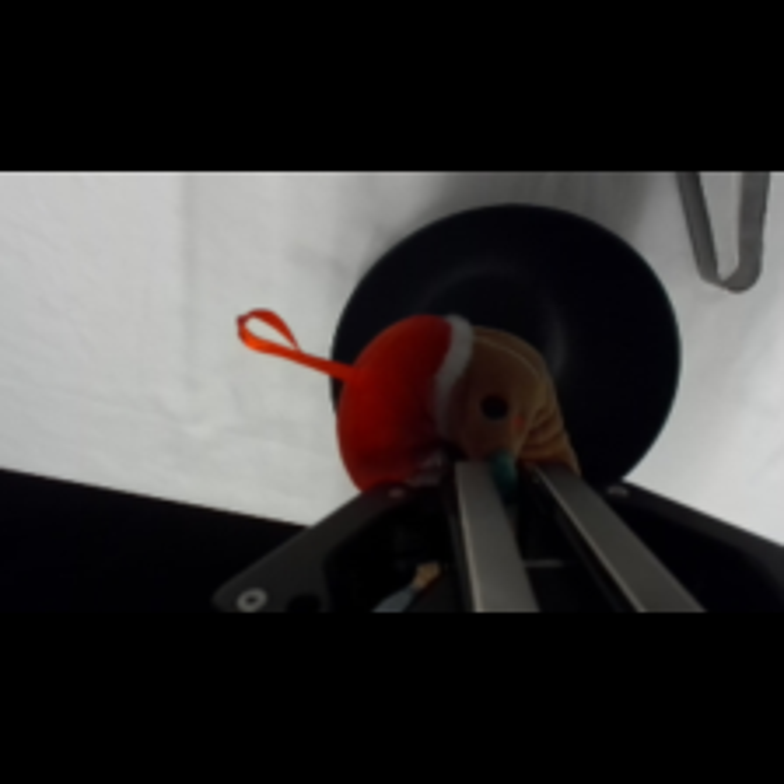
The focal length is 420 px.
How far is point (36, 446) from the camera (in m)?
0.343
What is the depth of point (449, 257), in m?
0.237
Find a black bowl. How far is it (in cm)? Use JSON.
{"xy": [607, 327], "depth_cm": 23.4}
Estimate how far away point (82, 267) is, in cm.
28.1
